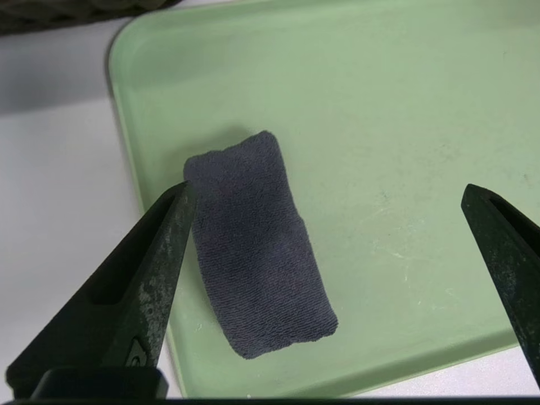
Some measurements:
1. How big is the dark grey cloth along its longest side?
It comes to about 11.5 centimeters.
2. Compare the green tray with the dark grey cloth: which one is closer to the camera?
The dark grey cloth is closer.
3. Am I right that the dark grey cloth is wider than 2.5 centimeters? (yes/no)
yes
